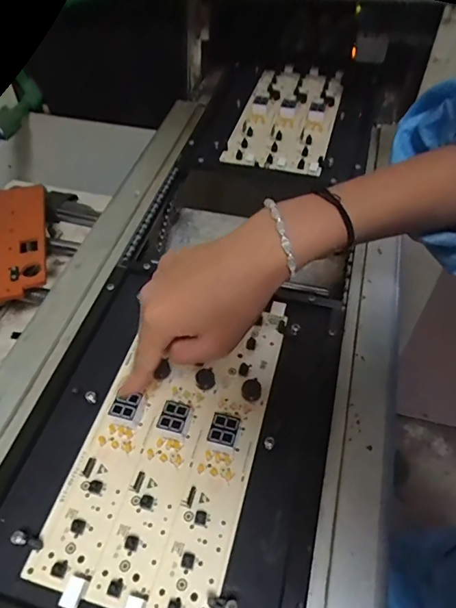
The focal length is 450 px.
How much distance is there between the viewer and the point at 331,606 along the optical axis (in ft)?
0.933

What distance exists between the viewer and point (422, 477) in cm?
106.4

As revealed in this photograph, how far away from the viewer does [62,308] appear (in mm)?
425

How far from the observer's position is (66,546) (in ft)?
1.027

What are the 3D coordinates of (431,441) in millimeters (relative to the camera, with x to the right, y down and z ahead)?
(505, 342, 1120)

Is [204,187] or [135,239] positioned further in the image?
[204,187]

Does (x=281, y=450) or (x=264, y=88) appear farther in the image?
(x=264, y=88)

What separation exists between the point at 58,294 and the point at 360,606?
13.87 inches

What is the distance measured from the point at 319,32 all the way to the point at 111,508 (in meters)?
0.730

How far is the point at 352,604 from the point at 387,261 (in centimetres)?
29.8

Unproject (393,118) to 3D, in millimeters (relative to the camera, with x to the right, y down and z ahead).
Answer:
(227, -255, 620)

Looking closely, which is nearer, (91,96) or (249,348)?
(249,348)

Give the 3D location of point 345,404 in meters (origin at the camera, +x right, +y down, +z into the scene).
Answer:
(0.095, 0.081, 0.364)

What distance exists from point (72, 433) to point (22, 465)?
0.042m

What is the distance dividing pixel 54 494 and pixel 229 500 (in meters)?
0.131

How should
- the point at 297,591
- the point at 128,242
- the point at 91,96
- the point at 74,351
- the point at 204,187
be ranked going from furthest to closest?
the point at 91,96 → the point at 204,187 → the point at 128,242 → the point at 74,351 → the point at 297,591

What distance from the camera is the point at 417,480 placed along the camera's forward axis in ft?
3.477

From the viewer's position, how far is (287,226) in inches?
13.13

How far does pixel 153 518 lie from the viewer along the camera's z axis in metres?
0.323

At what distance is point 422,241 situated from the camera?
1.161ft

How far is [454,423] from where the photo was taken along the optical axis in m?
1.133

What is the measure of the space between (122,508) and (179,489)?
0.043m

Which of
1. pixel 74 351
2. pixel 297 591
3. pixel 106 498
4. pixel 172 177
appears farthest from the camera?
pixel 172 177
